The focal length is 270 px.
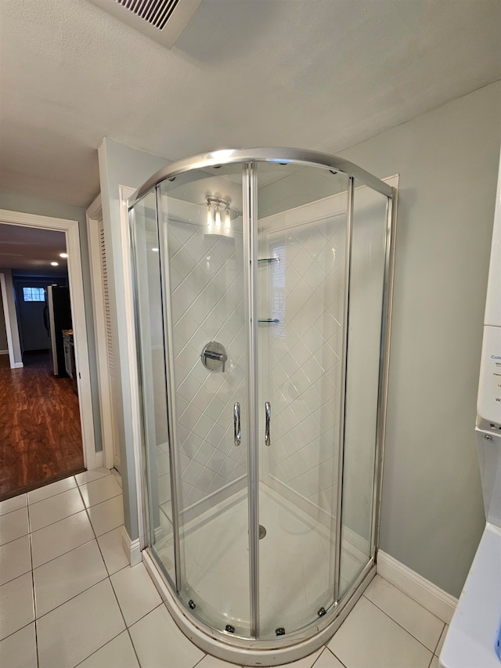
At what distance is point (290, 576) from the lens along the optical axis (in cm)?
156

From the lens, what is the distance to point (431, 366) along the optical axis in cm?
133

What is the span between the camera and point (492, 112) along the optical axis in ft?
3.55

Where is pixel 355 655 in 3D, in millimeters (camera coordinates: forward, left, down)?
(1218, -470, 1435)

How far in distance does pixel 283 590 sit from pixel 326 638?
266mm

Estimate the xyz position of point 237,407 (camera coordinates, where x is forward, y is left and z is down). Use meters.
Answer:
(1.32, 0.06, 0.36)

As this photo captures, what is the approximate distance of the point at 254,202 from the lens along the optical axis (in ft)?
3.58

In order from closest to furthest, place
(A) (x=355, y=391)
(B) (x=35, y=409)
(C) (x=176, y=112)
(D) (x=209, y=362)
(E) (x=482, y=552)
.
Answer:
(E) (x=482, y=552), (C) (x=176, y=112), (A) (x=355, y=391), (D) (x=209, y=362), (B) (x=35, y=409)

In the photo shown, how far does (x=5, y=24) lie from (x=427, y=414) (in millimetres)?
2166

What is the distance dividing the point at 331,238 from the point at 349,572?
6.23ft

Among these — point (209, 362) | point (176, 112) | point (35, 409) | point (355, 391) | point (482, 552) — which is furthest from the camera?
point (35, 409)

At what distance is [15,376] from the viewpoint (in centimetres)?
572

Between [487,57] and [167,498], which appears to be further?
[167,498]

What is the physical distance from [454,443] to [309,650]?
1.14 metres

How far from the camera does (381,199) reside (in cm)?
138

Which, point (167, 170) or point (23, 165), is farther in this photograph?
point (23, 165)

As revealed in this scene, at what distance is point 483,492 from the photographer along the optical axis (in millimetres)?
987

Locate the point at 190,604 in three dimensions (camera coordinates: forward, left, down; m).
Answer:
(1.37, 0.30, 1.35)

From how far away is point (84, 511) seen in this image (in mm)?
2125

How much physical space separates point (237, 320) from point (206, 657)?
60.6 inches

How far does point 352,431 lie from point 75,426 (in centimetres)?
349

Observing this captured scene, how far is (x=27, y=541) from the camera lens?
1.85 meters
